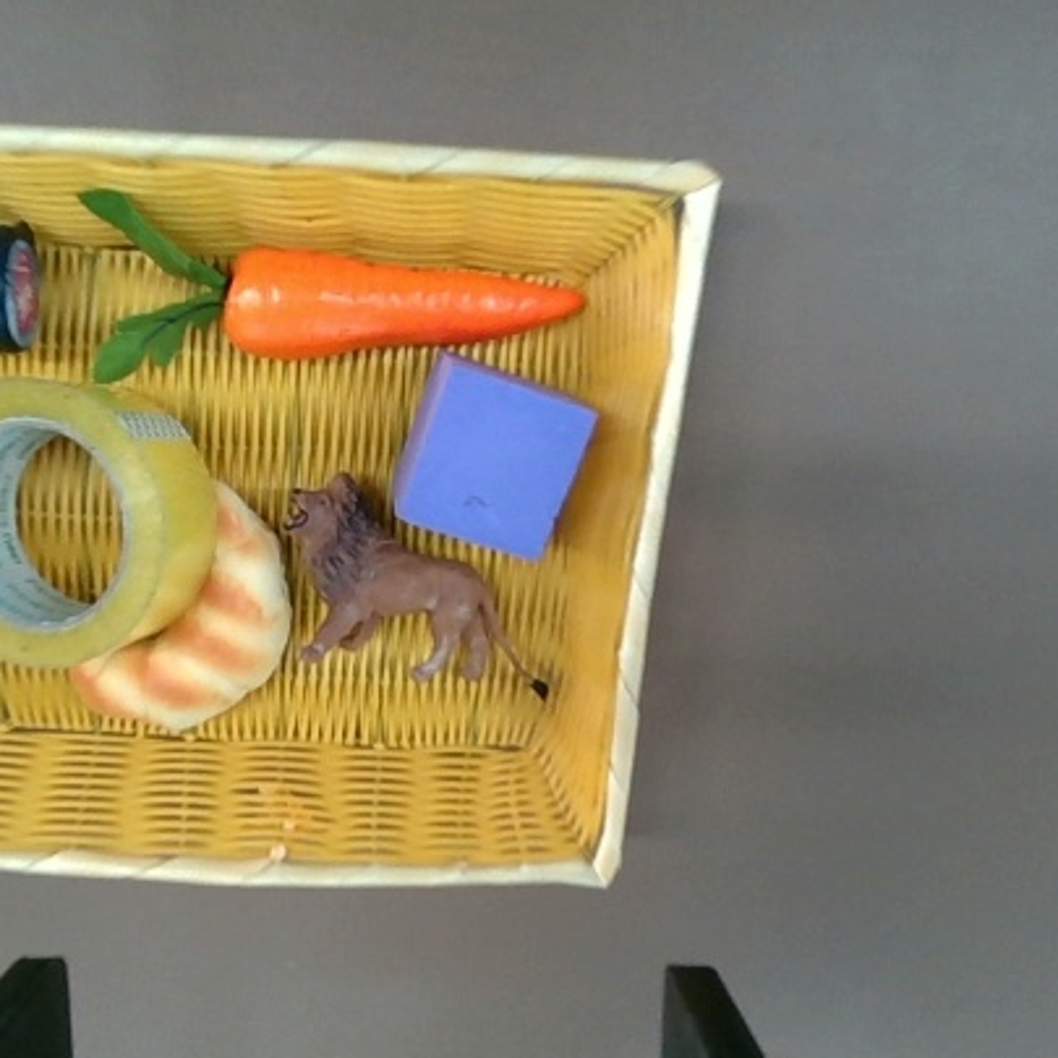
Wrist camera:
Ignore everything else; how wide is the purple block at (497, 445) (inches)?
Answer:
About 2.5 inches
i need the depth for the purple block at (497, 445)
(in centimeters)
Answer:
About 38.1 centimeters
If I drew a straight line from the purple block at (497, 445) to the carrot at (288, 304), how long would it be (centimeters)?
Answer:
About 9.7 centimeters
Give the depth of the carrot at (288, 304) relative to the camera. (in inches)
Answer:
About 15.2 inches
